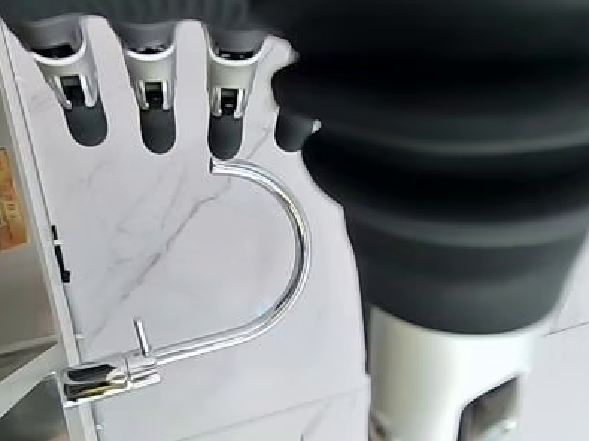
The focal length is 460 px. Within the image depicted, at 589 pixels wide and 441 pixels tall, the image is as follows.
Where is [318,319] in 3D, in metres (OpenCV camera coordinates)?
(0.031, 0.144, 0.663)

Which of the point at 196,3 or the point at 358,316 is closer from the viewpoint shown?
the point at 196,3

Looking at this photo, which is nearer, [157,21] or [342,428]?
[157,21]

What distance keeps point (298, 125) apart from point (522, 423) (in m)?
0.73

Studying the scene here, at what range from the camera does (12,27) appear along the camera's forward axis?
0.337 feet

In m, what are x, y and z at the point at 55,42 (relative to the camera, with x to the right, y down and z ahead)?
(-0.063, -0.047, 0.116)

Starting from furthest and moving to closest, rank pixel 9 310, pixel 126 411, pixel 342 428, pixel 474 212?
pixel 342 428, pixel 126 411, pixel 9 310, pixel 474 212

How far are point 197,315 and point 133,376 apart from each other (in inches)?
6.62

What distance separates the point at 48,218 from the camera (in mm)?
571

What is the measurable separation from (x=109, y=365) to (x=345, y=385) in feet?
1.14

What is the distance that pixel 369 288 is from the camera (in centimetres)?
7.0

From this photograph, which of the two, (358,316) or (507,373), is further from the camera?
(358,316)

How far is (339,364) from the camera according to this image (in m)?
0.66

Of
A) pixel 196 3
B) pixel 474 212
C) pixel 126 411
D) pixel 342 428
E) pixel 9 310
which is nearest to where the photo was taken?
pixel 474 212

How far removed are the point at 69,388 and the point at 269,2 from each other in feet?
1.57

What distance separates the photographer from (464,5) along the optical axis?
0.05 meters

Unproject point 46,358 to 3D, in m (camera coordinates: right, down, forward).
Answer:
(-0.233, 0.130, 0.397)

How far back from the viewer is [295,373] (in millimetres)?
644

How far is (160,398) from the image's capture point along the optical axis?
0.59 meters

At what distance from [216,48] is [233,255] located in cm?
52.0

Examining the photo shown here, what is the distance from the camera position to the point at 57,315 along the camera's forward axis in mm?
485

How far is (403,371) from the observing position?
0.234 ft

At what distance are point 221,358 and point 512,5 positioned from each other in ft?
2.04
